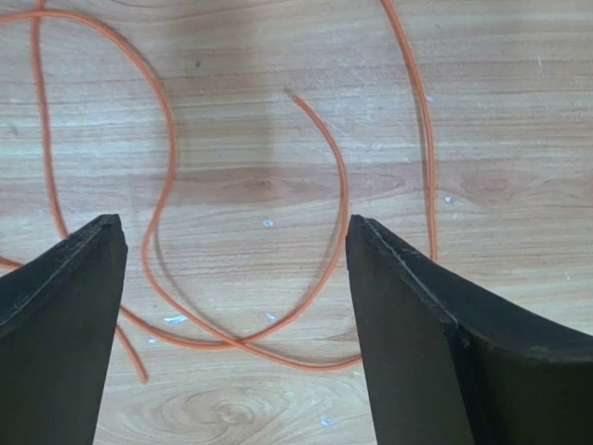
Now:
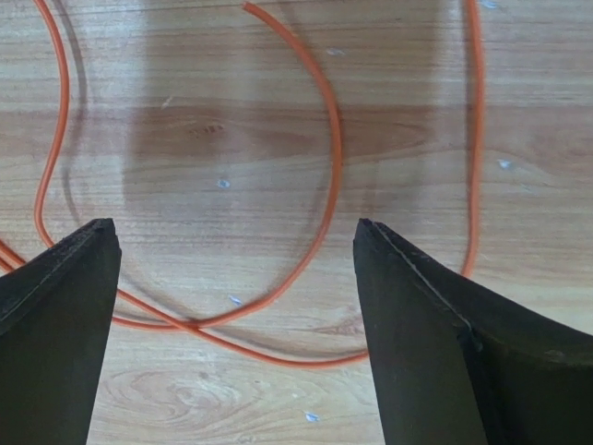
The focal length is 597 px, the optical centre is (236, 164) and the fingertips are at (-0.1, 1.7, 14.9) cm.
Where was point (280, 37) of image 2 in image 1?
[309, 119]
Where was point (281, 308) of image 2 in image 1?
[305, 321]
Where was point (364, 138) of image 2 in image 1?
[361, 185]
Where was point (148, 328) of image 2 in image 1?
[202, 348]
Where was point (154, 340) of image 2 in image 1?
[206, 360]
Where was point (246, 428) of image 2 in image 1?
[273, 441]
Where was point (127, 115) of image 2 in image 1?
[206, 175]
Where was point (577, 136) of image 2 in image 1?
[488, 178]
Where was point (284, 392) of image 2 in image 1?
[305, 400]
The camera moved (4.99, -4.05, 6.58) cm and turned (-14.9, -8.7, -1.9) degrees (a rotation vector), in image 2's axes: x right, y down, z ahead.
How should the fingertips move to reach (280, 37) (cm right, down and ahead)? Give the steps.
In image 1: (309, 119)
Lens distortion: small
Without the rotation = (309, 119) rotated by (14.9, 8.7, 1.9) degrees = (415, -44)
Disparity in x = 415 - 280 = 135 px
Pixels from centre = 415 - 236 = 179 px
Depth = (focal length * move right - pixels from centre * move ahead) / disparity = (597 * 4.99 - 179 * 6.58) / 135 = (2979.03 - 1177.82) / 135 = 1801.21 / 135 = 13.3 cm
Right of the camera = (x - centre x) * depth / focal length = (280 - 236) * 13.3 / 597 = 1.0 cm
Down from the camera = (y - centre y) * depth / focal length = (37 - 164) * 13.3 / 597 = -2.8 cm
Offset = (right, down, depth) - fingertips = (1.0, -2.8, 13.3) - (-0.1, 1.7, 14.9) = (1.1, -4.5, -1.6) cm
Between the fingers? no
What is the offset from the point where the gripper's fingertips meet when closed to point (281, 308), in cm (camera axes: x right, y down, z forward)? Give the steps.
In image 1: (305, 321)
Lens distortion: small
Without the rotation = (305, 321) rotated by (14.9, 8.7, 1.9) degrees = (393, 168)
Disparity in y = 168 - 308 = -140 px
Pixels from centre = 168 - 164 = 4 px
Depth = (focal length * move down - pixels from centre * move ahead) / disparity = (597 * (-4.05) - 4 * 6.58) / (-140) = (-2417.85 - 26.32) / (-140) = -2444.17 / (-140) = 17.5 cm
Right of the camera = (x - centre x) * depth / focal length = (281 - 236) * 17.5 / 597 = 1.3 cm
Down from the camera = (y - centre y) * depth / focal length = (308 - 164) * 17.5 / 597 = 4.2 cm
Offset = (right, down, depth) - fingertips = (1.3, 4.2, 17.5) - (-0.1, 1.7, 14.9) = (1.4, 2.5, 2.6) cm
Between the fingers? no
